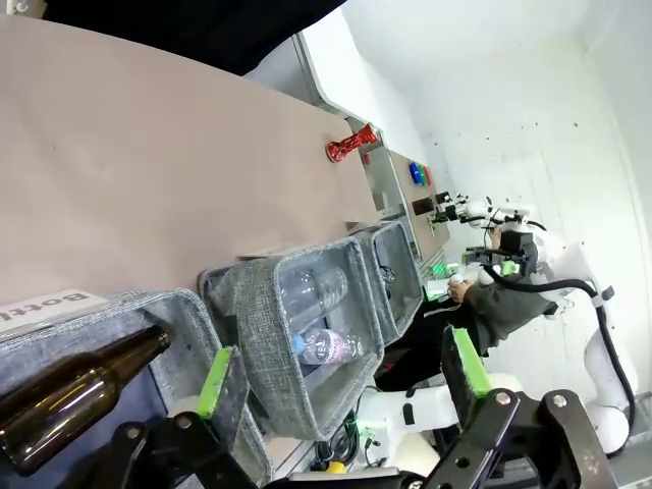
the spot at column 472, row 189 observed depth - 3.262 meters
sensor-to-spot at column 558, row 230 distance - 2.918 meters
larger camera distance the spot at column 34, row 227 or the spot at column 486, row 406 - the spot at column 34, row 227
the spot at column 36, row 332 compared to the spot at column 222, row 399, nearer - the spot at column 222, row 399
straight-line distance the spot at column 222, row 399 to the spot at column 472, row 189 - 3.500 meters
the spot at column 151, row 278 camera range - 0.362 meters
